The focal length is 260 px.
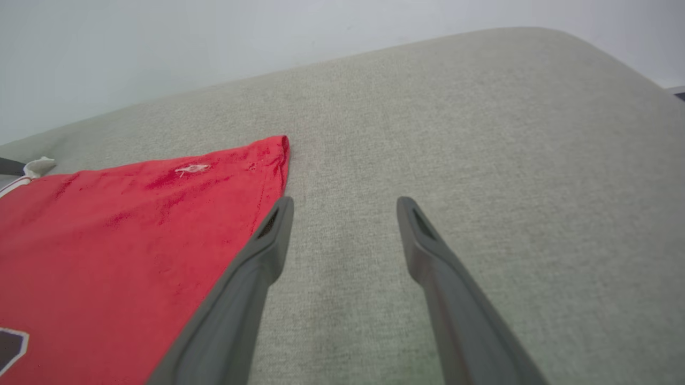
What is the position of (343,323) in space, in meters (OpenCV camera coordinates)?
(0.001, 0.066, 0.129)

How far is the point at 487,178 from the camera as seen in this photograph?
0.546 feet

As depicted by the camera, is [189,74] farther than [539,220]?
Yes

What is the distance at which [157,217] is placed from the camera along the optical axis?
0.188 metres

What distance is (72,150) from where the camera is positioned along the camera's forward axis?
301 mm

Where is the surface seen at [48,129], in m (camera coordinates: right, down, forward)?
(-0.677, -0.141, 0.571)

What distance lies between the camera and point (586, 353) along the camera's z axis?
0.349 feet

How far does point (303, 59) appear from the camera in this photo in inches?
19.26

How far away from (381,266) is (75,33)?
652 millimetres

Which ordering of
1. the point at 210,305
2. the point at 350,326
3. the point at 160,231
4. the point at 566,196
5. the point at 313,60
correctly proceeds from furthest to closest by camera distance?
the point at 313,60 → the point at 160,231 → the point at 566,196 → the point at 350,326 → the point at 210,305

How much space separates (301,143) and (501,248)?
158 millimetres

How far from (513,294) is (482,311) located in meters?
0.082

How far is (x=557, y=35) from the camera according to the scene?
29.1 centimetres

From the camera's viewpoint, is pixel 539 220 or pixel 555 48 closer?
pixel 539 220

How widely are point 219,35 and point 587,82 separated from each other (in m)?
0.518

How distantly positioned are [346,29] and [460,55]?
25.9cm

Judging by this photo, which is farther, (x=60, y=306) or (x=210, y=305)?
(x=60, y=306)

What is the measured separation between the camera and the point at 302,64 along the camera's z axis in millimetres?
496

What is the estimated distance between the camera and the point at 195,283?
15.1cm

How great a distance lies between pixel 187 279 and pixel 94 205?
0.134 metres

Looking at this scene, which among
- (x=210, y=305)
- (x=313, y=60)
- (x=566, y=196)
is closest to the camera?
(x=210, y=305)

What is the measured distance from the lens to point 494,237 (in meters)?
0.143

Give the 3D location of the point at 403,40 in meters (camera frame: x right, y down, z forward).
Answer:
(0.113, -0.274, 0.476)
